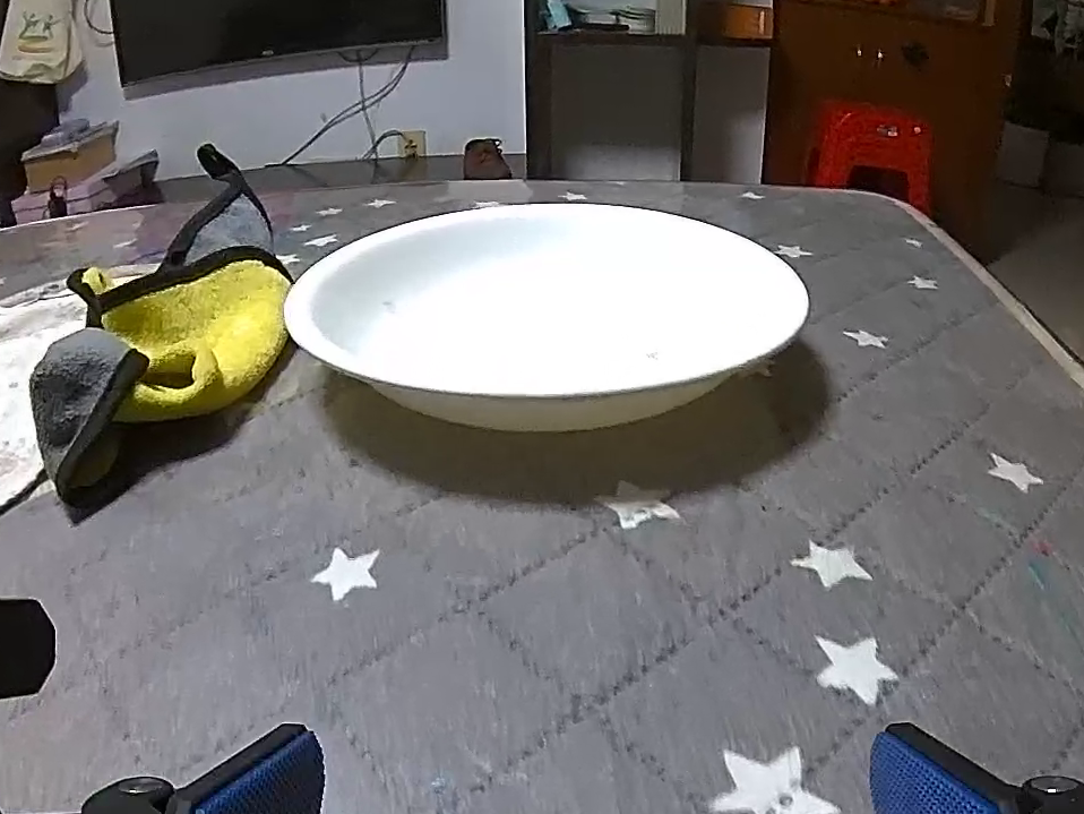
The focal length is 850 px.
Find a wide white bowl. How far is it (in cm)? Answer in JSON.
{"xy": [532, 317], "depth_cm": 41.1}
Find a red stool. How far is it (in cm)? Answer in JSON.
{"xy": [878, 138], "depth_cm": 191.6}
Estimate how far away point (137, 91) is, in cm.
212.9
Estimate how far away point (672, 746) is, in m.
0.209
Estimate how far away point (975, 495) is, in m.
0.300
